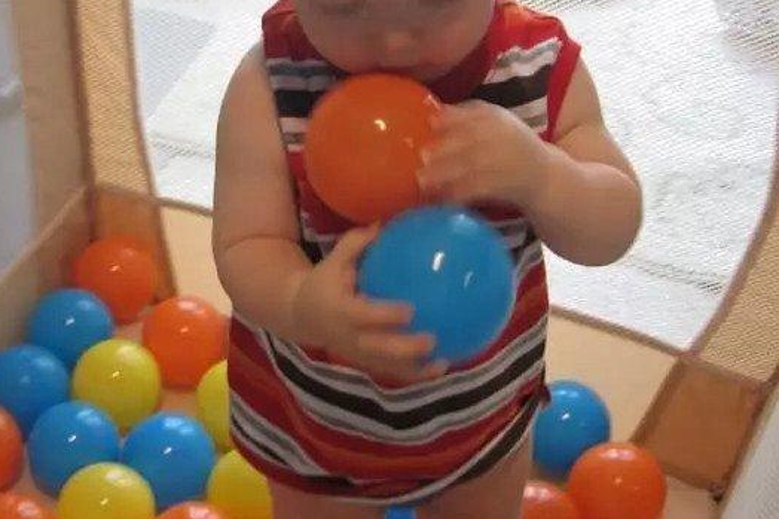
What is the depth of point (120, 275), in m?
1.304
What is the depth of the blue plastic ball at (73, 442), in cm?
115.8
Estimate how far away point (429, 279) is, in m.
0.668
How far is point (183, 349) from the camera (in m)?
1.256
